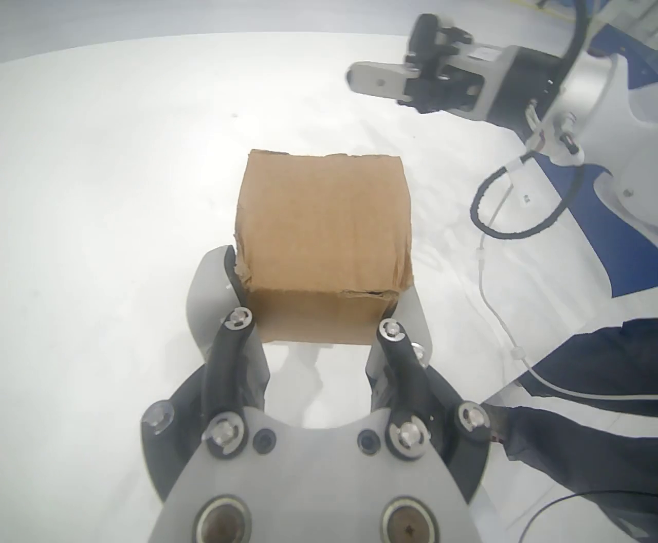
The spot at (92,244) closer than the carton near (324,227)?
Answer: no
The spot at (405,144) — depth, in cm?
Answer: 35.4 cm
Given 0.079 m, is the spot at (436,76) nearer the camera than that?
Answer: no
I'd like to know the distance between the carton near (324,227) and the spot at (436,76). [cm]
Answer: 17.4 cm
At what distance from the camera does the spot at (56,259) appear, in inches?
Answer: 8.2 in
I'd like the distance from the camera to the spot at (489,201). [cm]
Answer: 35.2 cm
